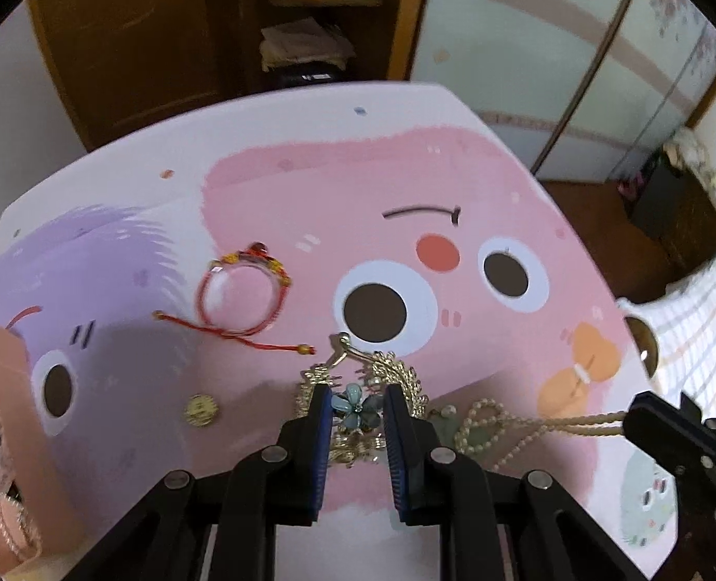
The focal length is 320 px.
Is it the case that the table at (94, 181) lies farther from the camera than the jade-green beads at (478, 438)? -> yep
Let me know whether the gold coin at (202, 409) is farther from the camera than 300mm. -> nope
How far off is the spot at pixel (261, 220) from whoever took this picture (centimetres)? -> 23.2cm
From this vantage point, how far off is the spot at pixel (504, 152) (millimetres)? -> 318mm
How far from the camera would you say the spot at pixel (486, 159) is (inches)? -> 12.0in
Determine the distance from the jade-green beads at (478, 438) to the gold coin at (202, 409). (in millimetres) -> 168mm
